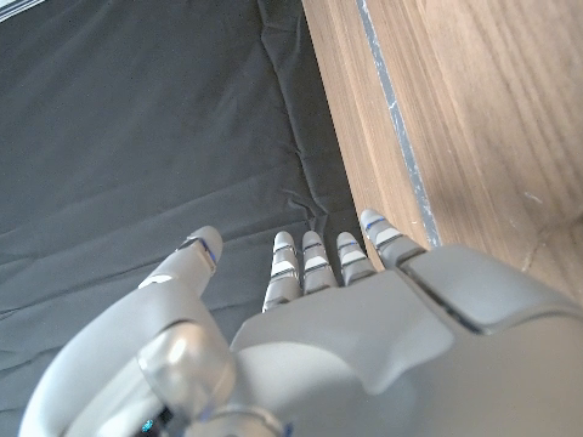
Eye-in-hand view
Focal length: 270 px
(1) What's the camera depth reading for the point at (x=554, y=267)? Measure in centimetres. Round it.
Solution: 12 centimetres.
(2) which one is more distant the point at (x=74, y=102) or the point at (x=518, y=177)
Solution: The point at (x=74, y=102).
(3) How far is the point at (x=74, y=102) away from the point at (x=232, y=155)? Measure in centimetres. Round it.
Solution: 42 centimetres.
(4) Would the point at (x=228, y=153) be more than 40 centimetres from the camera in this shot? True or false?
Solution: True.
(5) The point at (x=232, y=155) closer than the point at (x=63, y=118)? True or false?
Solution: True.
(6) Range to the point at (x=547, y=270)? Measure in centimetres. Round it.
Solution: 13 centimetres.
